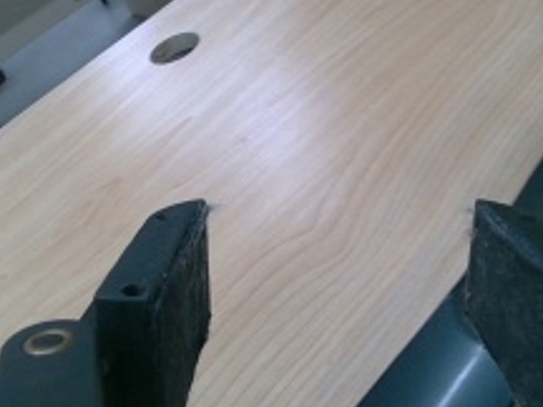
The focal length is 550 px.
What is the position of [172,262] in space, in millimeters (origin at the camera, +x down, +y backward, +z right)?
(9, -86, -16)

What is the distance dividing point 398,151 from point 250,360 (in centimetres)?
15.0

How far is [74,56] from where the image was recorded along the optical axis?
6.628 feet

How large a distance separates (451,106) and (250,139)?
0.134 m

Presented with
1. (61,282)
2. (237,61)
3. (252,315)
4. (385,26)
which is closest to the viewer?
(252,315)

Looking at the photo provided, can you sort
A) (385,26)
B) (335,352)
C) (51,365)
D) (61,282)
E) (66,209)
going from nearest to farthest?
(51,365) → (335,352) → (61,282) → (66,209) → (385,26)

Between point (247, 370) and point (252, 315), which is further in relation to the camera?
point (252, 315)

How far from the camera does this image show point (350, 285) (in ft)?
0.895

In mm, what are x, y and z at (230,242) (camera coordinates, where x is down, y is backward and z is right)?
(23, -320, -24)

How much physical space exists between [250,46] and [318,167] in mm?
175

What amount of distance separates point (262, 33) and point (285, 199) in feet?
0.673

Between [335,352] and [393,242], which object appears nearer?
[335,352]

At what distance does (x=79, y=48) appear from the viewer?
6.729 ft

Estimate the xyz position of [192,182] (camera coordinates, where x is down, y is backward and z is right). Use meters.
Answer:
(-0.014, -0.368, -0.053)

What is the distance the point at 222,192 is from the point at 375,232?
10.9 centimetres

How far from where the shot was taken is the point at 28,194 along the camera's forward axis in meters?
0.421

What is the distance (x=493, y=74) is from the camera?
344mm

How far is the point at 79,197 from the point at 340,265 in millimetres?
212

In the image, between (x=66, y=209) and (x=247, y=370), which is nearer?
(x=247, y=370)

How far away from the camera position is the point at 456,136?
12.51 inches

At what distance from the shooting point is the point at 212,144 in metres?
0.389

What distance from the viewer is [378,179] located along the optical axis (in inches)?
12.39

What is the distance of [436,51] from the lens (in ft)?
1.242
